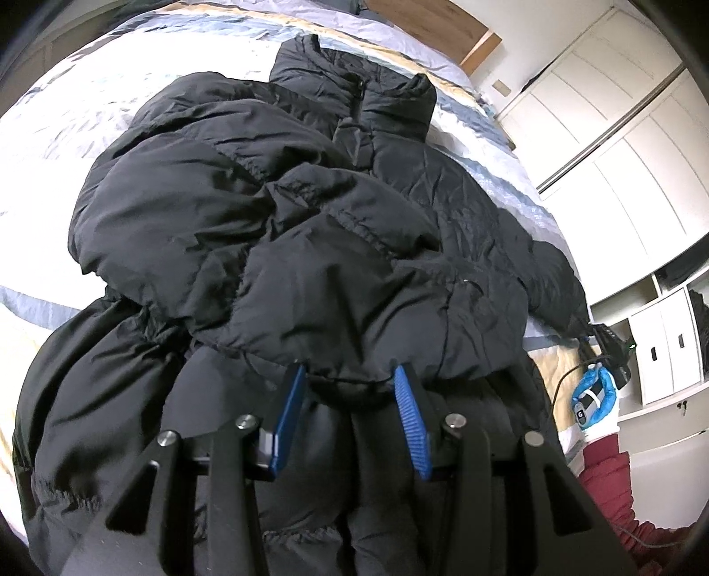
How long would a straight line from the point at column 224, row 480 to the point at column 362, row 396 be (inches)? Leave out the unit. 4.1
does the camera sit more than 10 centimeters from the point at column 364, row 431 yes
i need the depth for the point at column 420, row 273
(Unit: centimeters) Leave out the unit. 17.4
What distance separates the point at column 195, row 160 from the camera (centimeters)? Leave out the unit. 13.1
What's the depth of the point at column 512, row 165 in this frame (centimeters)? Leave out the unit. 76.6
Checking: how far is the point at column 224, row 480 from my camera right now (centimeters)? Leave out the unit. 5.0
